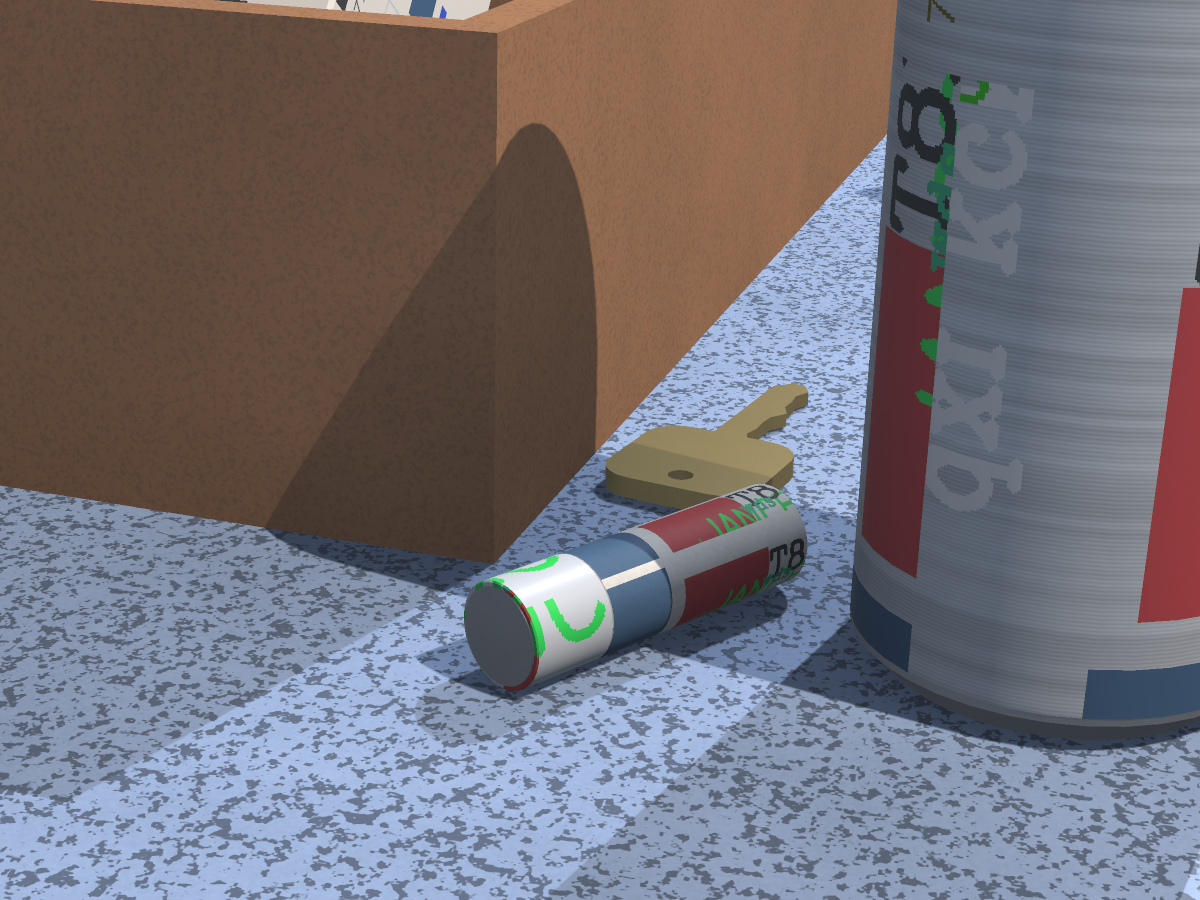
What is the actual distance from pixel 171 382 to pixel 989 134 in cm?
13.0

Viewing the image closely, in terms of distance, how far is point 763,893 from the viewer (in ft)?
0.684

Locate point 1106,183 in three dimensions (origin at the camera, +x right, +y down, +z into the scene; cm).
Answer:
(5.4, -2.8, 21.3)

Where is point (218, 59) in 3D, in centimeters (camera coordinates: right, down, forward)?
(-5.2, -5.3, 27.0)

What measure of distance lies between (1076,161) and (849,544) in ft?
0.306

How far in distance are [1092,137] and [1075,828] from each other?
0.076 meters

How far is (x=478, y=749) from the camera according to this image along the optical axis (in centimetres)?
23.5

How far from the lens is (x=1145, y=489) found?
0.225 metres

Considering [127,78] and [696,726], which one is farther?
[127,78]

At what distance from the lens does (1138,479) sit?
224mm

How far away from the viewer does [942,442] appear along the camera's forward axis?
0.233 metres

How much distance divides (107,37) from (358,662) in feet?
0.307

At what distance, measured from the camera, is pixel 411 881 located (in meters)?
0.209

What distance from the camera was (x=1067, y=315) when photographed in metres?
0.219

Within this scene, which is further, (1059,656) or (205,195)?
(205,195)

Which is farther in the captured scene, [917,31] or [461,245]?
[461,245]

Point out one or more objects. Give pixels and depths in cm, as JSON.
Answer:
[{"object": "key", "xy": [708, 455], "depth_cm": 31.6}]

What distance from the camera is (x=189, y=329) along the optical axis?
28.6 centimetres
